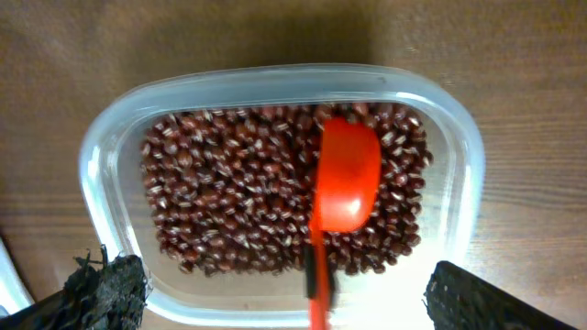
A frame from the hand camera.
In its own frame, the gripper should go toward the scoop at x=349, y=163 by 2.5cm right and 1.8cm up.
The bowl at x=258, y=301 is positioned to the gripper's left.
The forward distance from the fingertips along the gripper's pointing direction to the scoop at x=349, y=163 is 4.6cm.
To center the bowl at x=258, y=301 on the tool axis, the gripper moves 1.7cm left and 5.4cm down.
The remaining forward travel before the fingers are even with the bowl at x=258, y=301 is 3.6cm.
